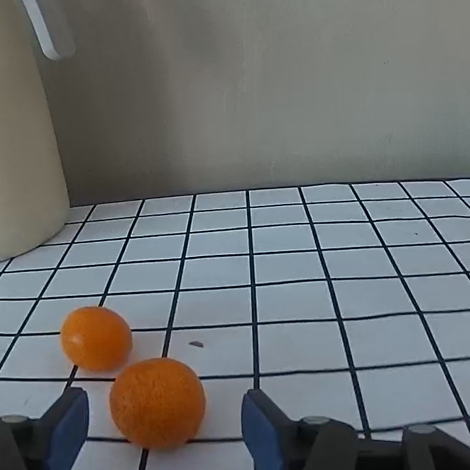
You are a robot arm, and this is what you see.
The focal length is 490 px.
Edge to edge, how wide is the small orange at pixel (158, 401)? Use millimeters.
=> 38
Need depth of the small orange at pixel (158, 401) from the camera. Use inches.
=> 7.1
